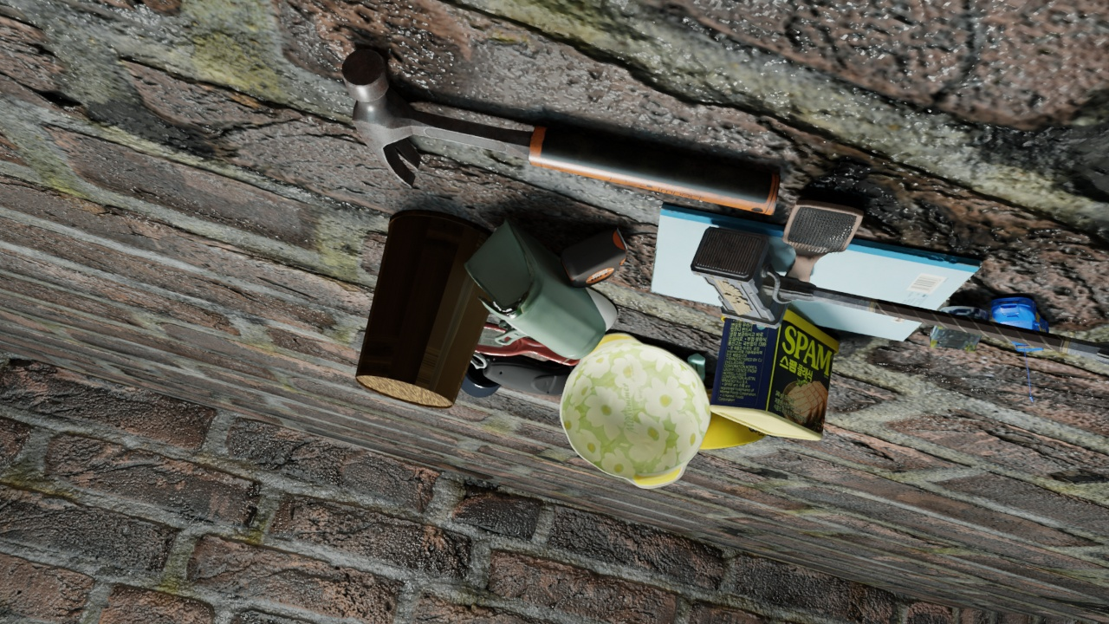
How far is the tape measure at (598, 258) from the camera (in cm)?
73.0
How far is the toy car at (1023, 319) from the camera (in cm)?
67.8
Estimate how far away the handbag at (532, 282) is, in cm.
75.0
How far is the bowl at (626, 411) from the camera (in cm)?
102.6
